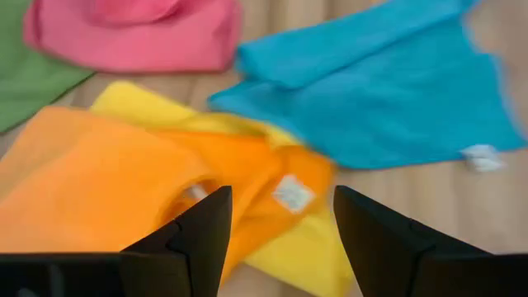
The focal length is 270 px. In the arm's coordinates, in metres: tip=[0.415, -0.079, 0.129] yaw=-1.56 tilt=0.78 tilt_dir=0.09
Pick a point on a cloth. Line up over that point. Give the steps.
Cloth: at (376, 82)
Where the gripper would land: (287, 230)
Offset right in the image ≈ 0.091 m
Offset up in the image ≈ 0.137 m
Image right, in the arm's axes = (cos(yaw), sin(yaw)) = (cos(-1.56), sin(-1.56)) = (0.011, -1.000)
Image up, in the arm's axes = (-sin(yaw), cos(yaw)) = (1.000, 0.011)
Move = offset right * image right + offset up * image up = 0.091 * (0.011, -1.000) + 0.137 * (1.000, 0.011) = (0.138, -0.089) m
New position = tip + move = (0.415, -0.079) + (0.138, -0.089) = (0.553, -0.168) m
Length of the move = sqrt(0.138^2 + (-0.089)^2) = 0.164 m
Lined up before moving (within 0.02 m)? 0.164 >= 0.02, so no
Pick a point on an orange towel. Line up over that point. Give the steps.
Orange towel: at (97, 174)
Where the gripper would land: (287, 230)
Offset right in the image ≈ -0.154 m
Offset up in the image ≈ 0.043 m
Image right, in the arm's axes = (cos(yaw), sin(yaw)) = (cos(-1.56), sin(-1.56)) = (0.011, -1.000)
Image up, in the arm's axes = (-sin(yaw), cos(yaw)) = (1.000, 0.011)
Move = offset right * image right + offset up * image up = -0.154 * (0.011, -1.000) + 0.043 * (1.000, 0.011) = (0.041, 0.154) m
New position = tip + move = (0.415, -0.079) + (0.041, 0.154) = (0.456, 0.075) m
Length of the move = sqrt(0.041^2 + 0.154^2) = 0.159 m
Lined up before moving (within 0.02 m)? 0.159 >= 0.02, so no
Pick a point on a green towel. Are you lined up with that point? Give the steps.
Green towel: at (37, 77)
Where the gripper would land: (287, 230)
Offset right in the image ≈ -0.285 m
Offset up in the image ≈ 0.177 m
Image right, in the arm's axes = (cos(yaw), sin(yaw)) = (cos(-1.56), sin(-1.56)) = (0.011, -1.000)
Image up, in the arm's axes = (-sin(yaw), cos(yaw)) = (1.000, 0.011)
Move = offset right * image right + offset up * image up = -0.285 * (0.011, -1.000) + 0.177 * (1.000, 0.011) = (0.174, 0.287) m
New position = tip + move = (0.415, -0.079) + (0.174, 0.287) = (0.589, 0.208) m
Length of the move = sqrt(0.174^2 + 0.287^2) = 0.336 m
Lined up (within 0.02 m)? 0.336 >= 0.02, so no
